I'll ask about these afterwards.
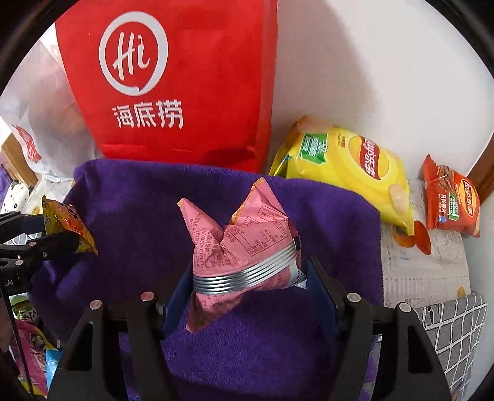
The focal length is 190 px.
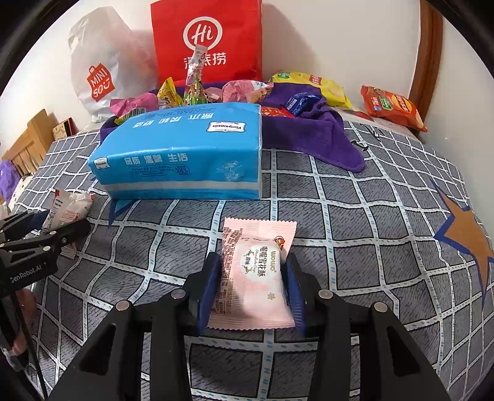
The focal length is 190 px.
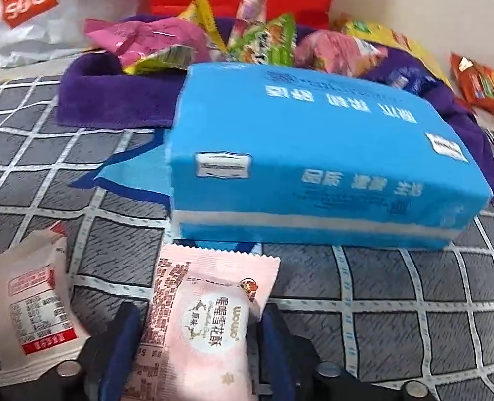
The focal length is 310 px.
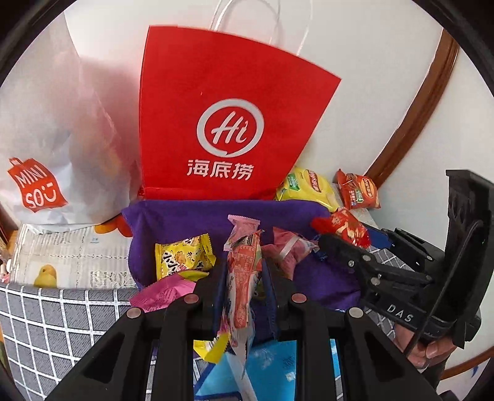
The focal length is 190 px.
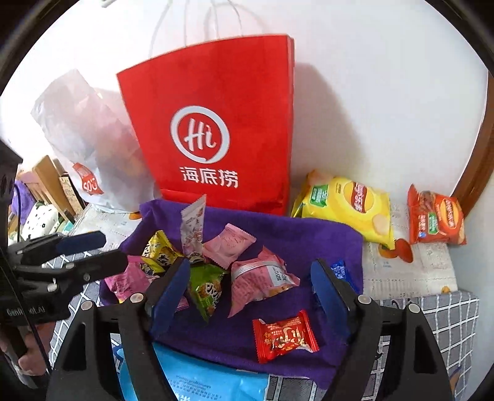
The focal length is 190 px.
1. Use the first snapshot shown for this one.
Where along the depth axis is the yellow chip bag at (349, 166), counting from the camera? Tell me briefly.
About 7.0 inches.
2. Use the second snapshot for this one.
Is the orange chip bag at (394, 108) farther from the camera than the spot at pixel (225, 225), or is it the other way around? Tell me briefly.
Probably the orange chip bag at (394, 108).
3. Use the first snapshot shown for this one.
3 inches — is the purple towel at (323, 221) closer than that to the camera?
no
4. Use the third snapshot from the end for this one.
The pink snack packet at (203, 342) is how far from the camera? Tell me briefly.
Approximately 3.7 inches.
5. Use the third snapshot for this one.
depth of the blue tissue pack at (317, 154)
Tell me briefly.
The blue tissue pack at (317, 154) sits about 4.4 inches away.
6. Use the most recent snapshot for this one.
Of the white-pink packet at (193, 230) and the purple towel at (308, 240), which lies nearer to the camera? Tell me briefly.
Pretty sure it's the white-pink packet.
